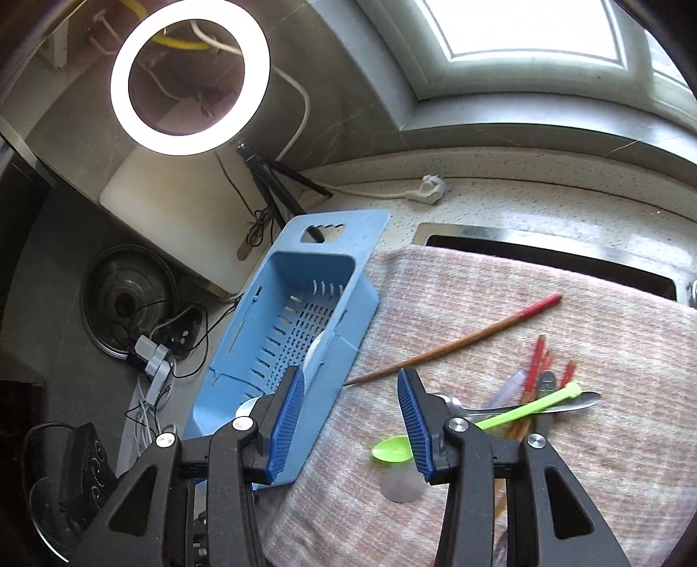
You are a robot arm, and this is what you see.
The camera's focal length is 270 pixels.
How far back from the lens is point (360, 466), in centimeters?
20.8 cm.
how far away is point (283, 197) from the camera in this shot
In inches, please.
15.1 in.
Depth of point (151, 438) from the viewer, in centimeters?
45.1 cm.
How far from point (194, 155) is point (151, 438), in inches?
24.7 in.
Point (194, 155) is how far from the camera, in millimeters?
384 mm.
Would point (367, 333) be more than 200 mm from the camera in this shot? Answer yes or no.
Yes.
